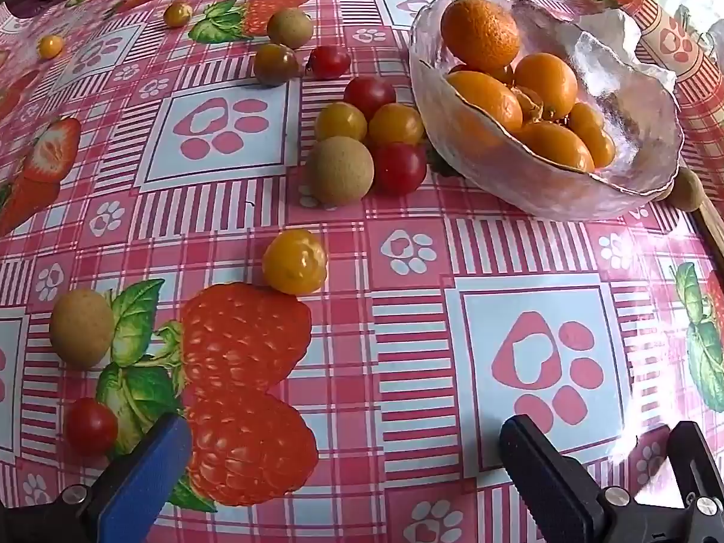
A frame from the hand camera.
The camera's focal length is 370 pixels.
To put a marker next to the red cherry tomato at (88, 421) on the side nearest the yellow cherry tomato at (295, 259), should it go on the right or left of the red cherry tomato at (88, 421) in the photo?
Right.

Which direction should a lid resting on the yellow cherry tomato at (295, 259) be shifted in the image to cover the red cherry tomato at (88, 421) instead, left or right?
Left.

